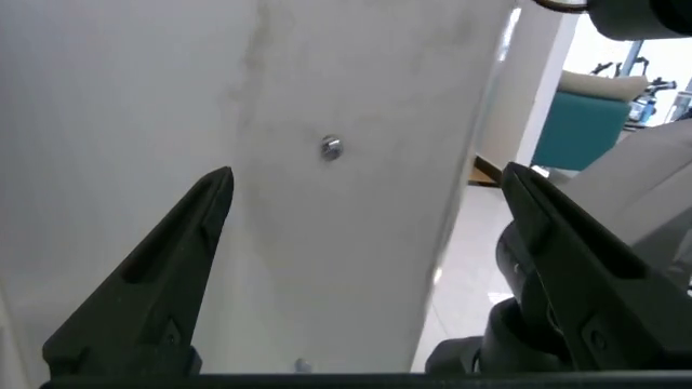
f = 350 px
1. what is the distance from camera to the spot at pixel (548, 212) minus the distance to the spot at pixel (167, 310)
The gap is 2.2 cm.
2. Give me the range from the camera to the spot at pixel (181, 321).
Roughly 8.5 cm from the viewpoint.
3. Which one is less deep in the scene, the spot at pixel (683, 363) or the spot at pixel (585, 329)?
The spot at pixel (683, 363) is closest.
